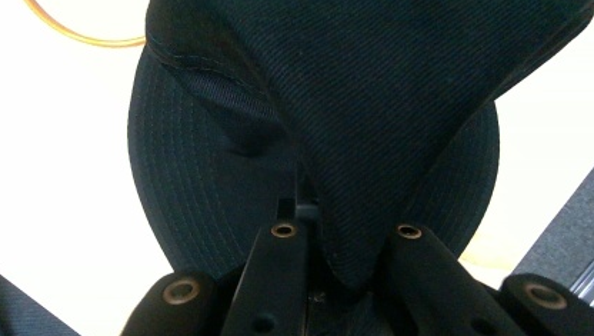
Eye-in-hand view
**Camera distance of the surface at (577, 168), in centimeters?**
24.6 centimetres

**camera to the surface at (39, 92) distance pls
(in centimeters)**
23.9 centimetres

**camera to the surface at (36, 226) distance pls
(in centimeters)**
23.9 centimetres

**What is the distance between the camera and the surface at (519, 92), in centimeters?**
24.6 centimetres

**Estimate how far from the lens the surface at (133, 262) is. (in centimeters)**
24.1 centimetres

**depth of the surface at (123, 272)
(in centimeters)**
24.1 centimetres

